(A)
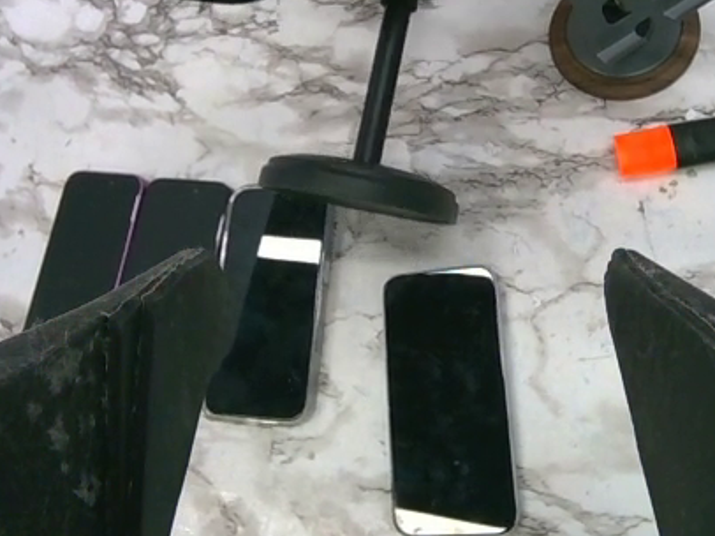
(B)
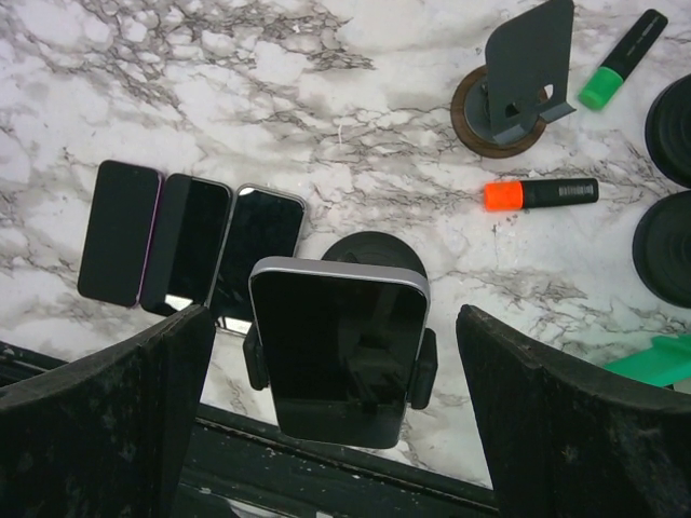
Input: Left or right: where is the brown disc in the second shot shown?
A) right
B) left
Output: A
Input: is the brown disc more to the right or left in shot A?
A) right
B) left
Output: A
